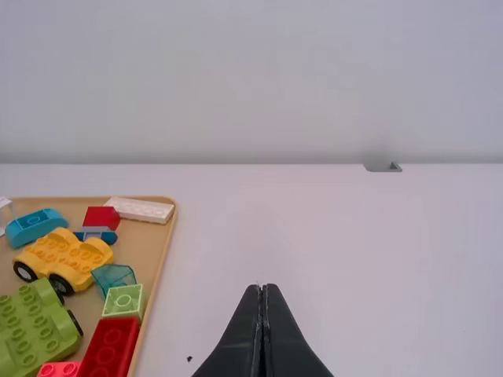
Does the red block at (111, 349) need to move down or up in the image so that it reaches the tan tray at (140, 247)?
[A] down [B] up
B
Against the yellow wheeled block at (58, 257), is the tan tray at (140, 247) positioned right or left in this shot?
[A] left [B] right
B
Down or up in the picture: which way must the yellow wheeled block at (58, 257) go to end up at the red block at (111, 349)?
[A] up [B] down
B
